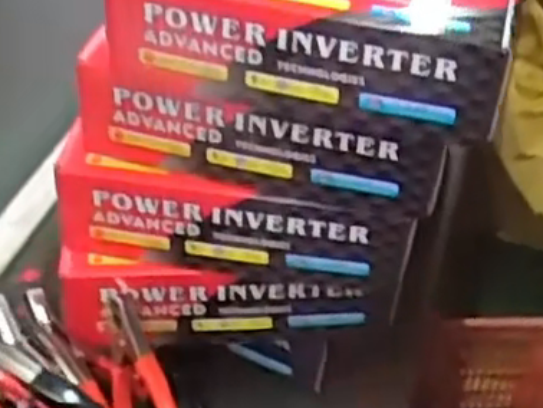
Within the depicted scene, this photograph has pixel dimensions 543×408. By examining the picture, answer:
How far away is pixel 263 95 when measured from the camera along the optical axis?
621 mm

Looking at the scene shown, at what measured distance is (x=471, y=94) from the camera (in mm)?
580

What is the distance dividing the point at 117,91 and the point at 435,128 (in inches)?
9.07

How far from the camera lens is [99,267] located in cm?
73.9

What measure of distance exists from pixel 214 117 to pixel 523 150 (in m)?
1.187

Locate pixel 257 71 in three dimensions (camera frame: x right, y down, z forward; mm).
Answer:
(-9, -87, 611)

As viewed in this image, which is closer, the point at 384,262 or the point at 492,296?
the point at 384,262

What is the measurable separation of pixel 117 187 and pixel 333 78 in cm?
19.9

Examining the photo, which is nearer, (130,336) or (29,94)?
(130,336)

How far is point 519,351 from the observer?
5.011 ft

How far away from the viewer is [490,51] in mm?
557

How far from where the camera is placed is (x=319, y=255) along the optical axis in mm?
703

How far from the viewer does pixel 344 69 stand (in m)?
0.590

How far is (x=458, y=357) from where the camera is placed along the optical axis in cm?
148.7

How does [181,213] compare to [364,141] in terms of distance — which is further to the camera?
[181,213]

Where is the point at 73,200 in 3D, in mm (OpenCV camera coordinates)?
(-149, -3, 724)

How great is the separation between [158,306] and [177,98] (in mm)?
180

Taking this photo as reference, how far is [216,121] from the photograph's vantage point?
2.172 ft

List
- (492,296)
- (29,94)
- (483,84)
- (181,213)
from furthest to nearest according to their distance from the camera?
(492,296)
(29,94)
(181,213)
(483,84)

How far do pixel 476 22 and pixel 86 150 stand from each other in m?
0.316

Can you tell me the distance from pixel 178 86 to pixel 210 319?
20.7cm

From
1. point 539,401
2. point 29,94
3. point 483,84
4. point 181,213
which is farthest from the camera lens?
point 539,401

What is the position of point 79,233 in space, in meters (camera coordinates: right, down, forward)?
(-0.147, 0.022, 0.736)
